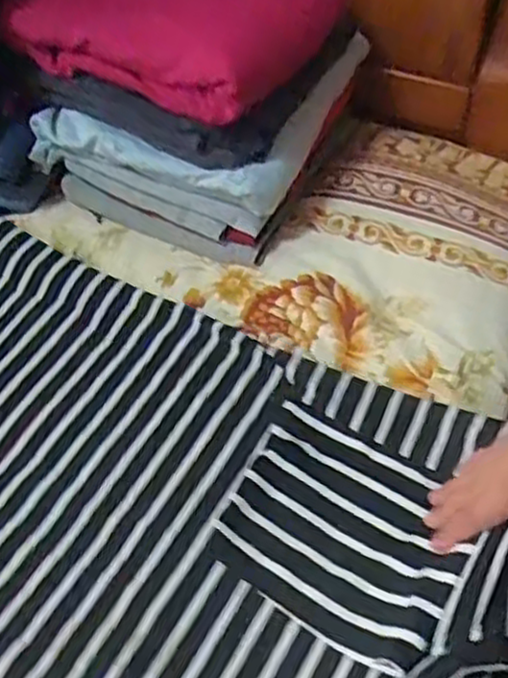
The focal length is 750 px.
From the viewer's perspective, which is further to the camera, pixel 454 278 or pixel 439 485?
pixel 454 278

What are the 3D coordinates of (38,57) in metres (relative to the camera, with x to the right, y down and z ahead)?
(-0.180, -0.235, 0.638)

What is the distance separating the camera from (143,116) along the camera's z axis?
0.640 meters

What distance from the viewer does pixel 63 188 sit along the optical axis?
28.46 inches

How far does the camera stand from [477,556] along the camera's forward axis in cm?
45.0

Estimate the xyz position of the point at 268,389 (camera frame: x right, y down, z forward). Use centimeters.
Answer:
(1.1, 4.0, 58.5)

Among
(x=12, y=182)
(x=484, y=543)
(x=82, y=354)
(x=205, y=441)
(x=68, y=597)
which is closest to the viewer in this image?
(x=484, y=543)

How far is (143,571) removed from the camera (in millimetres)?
512

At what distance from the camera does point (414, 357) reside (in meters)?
0.605

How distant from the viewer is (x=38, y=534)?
53.3 centimetres

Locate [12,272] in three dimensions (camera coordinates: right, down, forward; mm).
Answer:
(-223, -61, 691)

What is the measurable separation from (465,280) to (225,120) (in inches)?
9.32

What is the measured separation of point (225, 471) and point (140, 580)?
0.098 metres

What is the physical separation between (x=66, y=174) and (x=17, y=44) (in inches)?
4.69

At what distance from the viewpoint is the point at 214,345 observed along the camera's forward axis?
0.616 metres

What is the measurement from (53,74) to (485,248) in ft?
1.302

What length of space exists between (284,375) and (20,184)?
1.064 ft

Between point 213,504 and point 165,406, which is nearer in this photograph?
point 213,504

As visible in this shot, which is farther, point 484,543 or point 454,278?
point 454,278

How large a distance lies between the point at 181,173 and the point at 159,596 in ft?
1.136

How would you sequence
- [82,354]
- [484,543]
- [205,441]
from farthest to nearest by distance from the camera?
[82,354]
[205,441]
[484,543]

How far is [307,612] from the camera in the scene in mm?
485

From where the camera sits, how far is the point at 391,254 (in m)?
0.654
